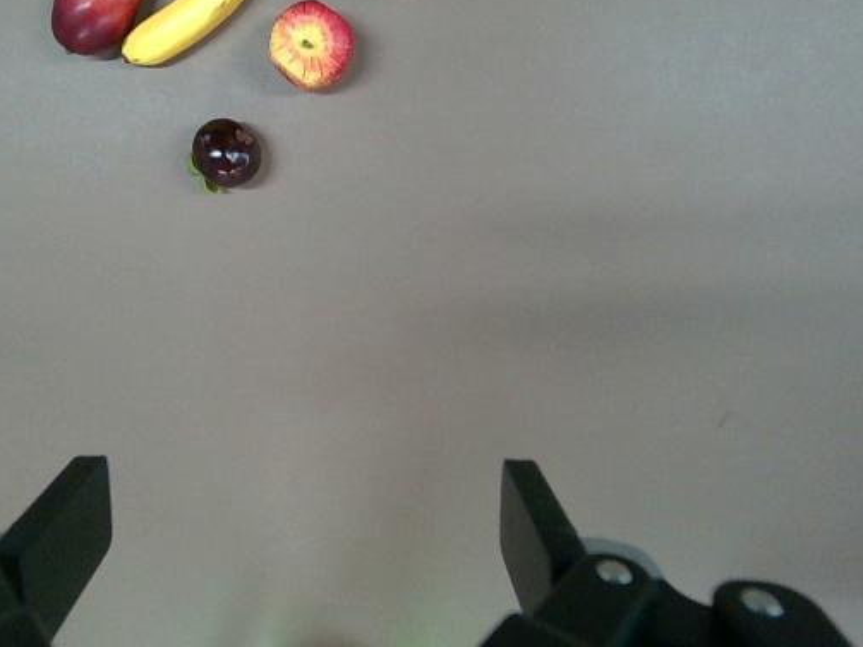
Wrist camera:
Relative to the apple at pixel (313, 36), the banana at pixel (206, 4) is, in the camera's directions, 4in left, 1in up and 1in forward.
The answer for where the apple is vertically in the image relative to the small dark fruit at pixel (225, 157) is up.
